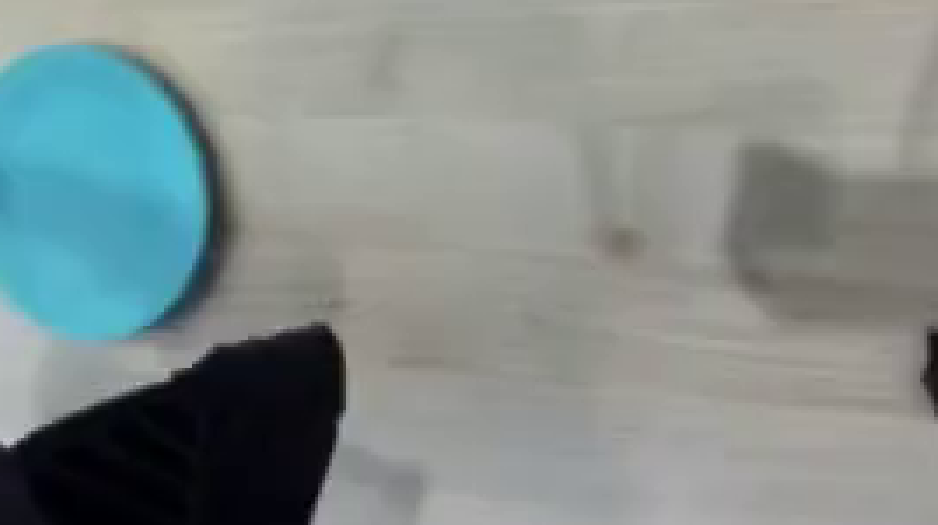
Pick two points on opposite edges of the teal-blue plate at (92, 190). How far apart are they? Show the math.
Actual size ≈ 11.2 cm
Edge pixels: (91, 47), (91, 337)
Size in the image = 337 - 47 = 290 px
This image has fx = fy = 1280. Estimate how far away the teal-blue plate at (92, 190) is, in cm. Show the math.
Distance = focal length * actual size / size in the image = 1280 * 11.2 / 290 = 49.4 cm
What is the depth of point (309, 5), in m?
0.46
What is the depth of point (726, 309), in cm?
43.0
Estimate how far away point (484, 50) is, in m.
0.44
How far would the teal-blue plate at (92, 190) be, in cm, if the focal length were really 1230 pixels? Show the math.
Distance = focal length * actual size / size in the image = 1230 * 11.2 / 290 = 47.5 cm
